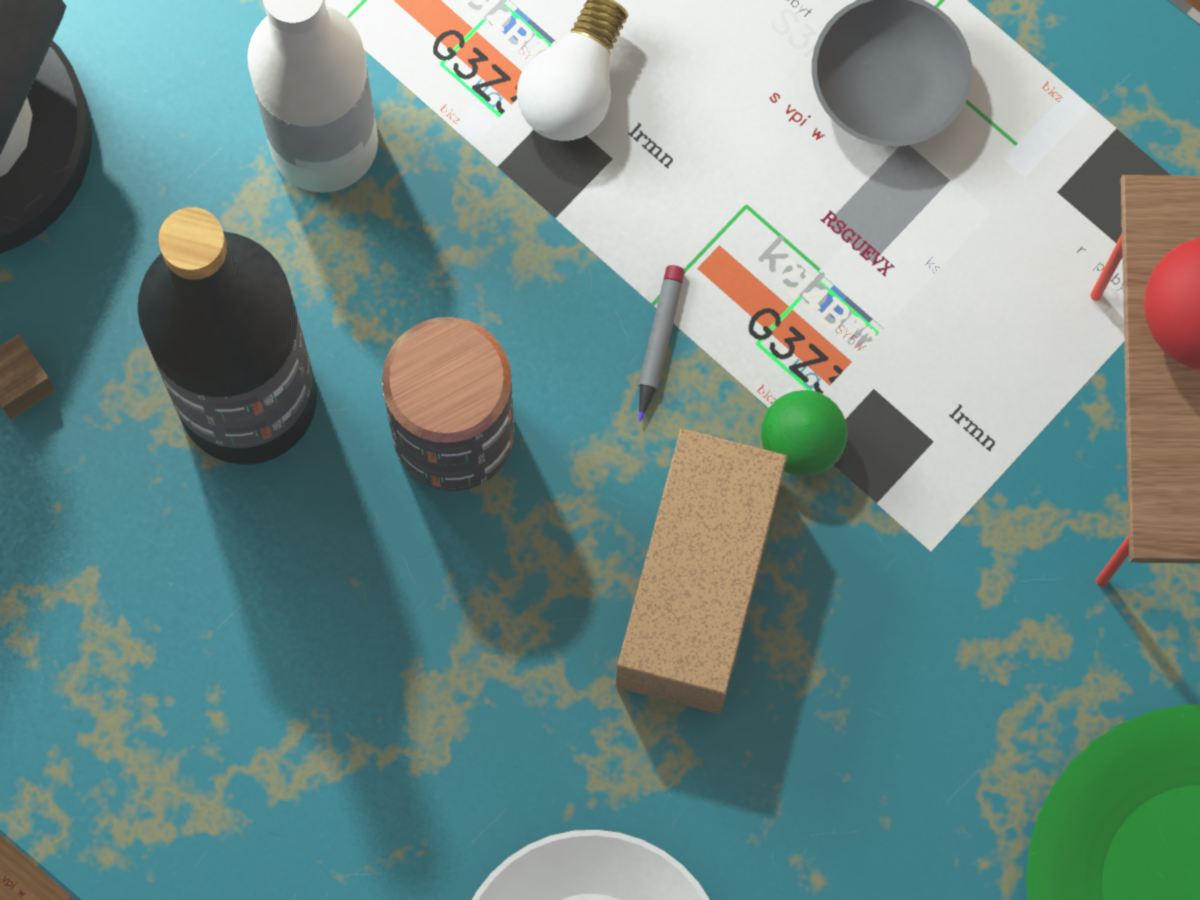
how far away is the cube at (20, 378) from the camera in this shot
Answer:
1.9 m
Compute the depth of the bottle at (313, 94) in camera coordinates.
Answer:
1.8 m
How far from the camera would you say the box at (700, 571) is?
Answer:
1.9 m
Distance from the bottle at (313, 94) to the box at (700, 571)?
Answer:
0.3 m
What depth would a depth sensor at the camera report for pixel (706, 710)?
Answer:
1.9 m
